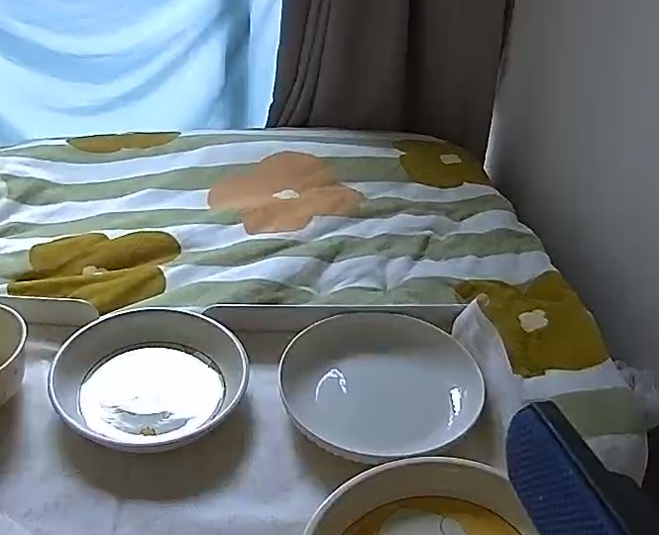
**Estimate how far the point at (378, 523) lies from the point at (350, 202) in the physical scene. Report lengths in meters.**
Approximately 0.803m.

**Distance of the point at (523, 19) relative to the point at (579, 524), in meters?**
Estimated: 1.493m.

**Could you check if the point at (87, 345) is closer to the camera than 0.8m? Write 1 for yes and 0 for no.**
1

